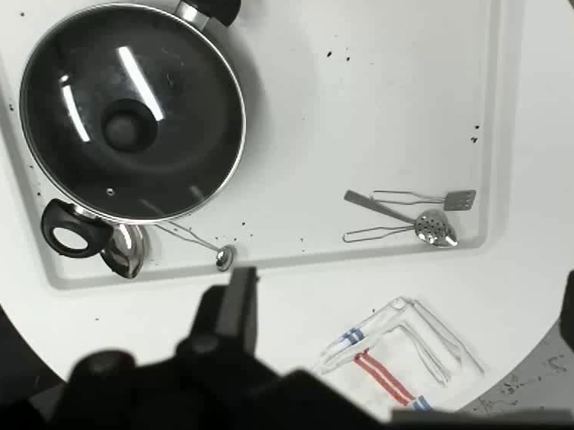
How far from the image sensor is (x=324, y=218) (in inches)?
31.04

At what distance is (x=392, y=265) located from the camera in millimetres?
815

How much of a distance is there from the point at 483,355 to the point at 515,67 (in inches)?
17.73

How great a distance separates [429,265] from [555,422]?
74.0cm

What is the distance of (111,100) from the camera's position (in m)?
0.718

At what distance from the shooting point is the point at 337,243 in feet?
2.635

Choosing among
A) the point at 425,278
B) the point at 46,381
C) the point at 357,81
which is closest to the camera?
the point at 357,81

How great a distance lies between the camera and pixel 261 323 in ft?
2.783

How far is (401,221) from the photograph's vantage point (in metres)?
0.790

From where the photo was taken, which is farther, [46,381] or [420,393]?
[46,381]

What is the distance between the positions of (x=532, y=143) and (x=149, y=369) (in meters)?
0.742

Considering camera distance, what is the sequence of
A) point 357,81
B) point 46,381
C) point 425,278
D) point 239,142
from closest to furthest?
point 239,142 < point 357,81 < point 425,278 < point 46,381

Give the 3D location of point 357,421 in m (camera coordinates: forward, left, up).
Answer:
(0.087, -0.011, -0.032)

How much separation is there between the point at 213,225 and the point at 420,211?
29.4 centimetres

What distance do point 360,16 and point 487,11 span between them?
157mm

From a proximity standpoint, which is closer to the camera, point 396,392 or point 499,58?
point 499,58

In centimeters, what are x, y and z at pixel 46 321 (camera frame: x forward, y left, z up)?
(85.4, 36.2, -16.2)

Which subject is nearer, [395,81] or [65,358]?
[395,81]

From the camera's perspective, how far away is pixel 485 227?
2.578 feet

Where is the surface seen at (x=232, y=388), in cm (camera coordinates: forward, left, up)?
(10.2, 1.0, -3.2)

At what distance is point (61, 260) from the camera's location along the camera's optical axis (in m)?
0.809

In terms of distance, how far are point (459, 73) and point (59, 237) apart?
1.769 ft

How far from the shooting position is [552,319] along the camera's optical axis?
86.0 cm
